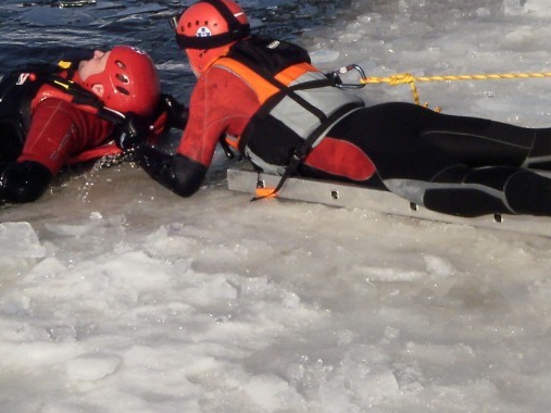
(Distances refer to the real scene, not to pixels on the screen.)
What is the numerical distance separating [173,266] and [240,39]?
118cm

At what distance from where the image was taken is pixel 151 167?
5.02 meters

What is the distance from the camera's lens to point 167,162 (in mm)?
4976

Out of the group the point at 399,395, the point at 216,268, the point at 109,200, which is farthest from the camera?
the point at 109,200

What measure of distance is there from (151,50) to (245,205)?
277 cm

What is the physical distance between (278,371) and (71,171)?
2.42 metres

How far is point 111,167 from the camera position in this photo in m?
5.77

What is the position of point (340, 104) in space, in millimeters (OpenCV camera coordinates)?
(284, -444, 4907)

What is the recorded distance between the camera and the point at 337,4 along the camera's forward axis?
815cm

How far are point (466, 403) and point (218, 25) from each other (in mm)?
2196

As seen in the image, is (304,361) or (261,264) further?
(261,264)

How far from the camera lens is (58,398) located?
363cm

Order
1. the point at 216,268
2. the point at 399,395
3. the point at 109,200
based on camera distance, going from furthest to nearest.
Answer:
1. the point at 109,200
2. the point at 216,268
3. the point at 399,395

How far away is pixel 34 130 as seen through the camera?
17.8 ft

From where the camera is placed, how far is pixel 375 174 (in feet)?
15.6

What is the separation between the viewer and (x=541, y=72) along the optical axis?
634 centimetres

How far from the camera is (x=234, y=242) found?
4680 millimetres

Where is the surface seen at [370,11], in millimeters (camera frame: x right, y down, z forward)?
(666, -1375, 7897)

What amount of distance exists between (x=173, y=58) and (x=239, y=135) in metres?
2.53

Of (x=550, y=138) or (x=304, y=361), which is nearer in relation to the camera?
(x=304, y=361)

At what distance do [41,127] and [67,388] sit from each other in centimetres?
207

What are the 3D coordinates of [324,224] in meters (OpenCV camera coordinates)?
(0.21, 0.08, 4.79)

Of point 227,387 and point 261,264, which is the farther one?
point 261,264
